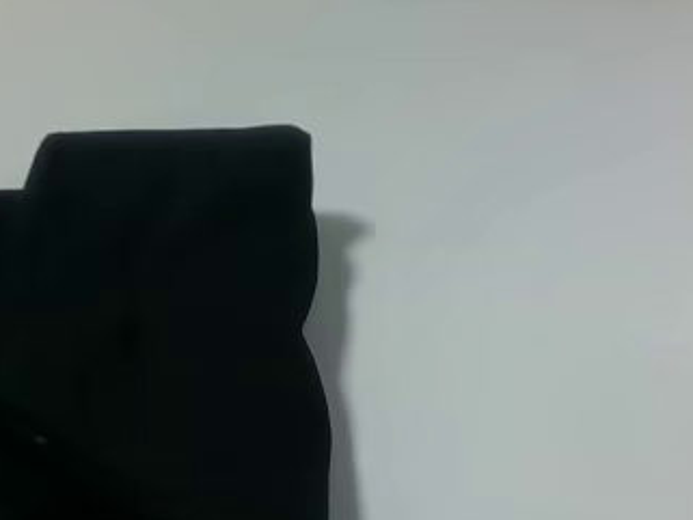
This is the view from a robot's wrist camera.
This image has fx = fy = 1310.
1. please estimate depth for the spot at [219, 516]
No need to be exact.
0.40 meters
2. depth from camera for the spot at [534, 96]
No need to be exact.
0.62 meters
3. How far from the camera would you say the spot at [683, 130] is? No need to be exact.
0.62 meters
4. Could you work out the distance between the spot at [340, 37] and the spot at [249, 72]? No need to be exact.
0.05 meters
